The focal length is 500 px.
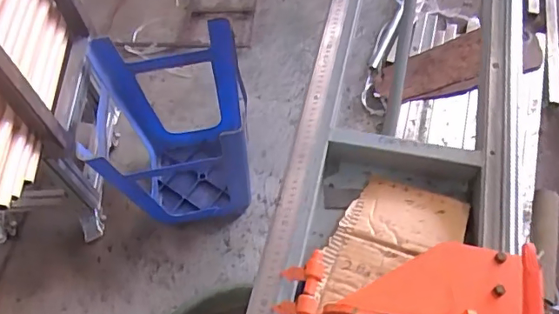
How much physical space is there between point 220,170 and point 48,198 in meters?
0.441

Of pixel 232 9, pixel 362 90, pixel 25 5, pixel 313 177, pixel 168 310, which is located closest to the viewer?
pixel 313 177

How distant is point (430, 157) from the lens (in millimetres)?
685

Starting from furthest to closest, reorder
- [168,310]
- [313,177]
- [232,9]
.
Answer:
[232,9] → [168,310] → [313,177]

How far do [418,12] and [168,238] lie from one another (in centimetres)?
107.3

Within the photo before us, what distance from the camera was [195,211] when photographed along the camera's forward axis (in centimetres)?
130.4

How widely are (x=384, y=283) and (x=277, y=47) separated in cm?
118.9

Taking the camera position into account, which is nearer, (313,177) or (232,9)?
(313,177)

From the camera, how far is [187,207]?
4.534 ft

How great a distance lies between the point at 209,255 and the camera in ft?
4.269

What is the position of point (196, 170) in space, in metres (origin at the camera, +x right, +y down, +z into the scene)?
(-0.229, 0.038, 1.383)

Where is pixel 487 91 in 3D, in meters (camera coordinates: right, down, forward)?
(0.303, -0.095, 0.735)

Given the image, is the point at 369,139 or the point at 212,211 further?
the point at 212,211

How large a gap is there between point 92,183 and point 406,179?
2.589ft

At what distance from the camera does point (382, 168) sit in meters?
0.730

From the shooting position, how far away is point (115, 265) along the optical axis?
1276 millimetres

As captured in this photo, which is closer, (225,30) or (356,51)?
(225,30)

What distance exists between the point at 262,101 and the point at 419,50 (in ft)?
1.685

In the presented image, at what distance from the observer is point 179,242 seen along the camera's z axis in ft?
4.346

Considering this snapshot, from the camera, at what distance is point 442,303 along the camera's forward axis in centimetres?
51.9

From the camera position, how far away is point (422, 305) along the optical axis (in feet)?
1.714

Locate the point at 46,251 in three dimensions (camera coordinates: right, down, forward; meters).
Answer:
(-0.595, 0.241, 1.291)

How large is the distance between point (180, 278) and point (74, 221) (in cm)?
31.0
